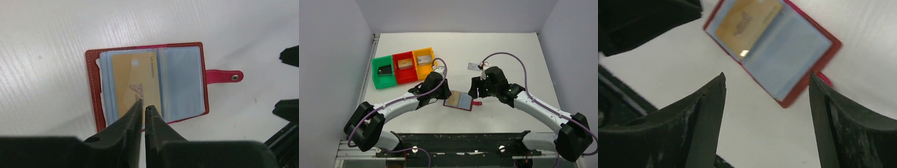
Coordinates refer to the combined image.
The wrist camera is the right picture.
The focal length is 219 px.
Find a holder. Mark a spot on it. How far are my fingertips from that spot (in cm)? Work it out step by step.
Where the fingertips would meet: at (766, 80), depth ≈ 14.9 cm
Holder: at (771, 48), depth ≈ 26.8 cm
Forward = object depth - fingertip depth = 26.8 - 14.9 = 11.9 cm
Right of the fingertips ≈ 0.1 cm
Down from the fingertips ≈ -2.4 cm
Straight-line distance = sqrt(forward^2 + right^2 + down^2) = sqrt(11.9^2 + 0.1^2 + (-2.4)^2) = 12.1 cm
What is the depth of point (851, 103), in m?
0.094
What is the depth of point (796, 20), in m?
0.257
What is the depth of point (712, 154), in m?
0.113
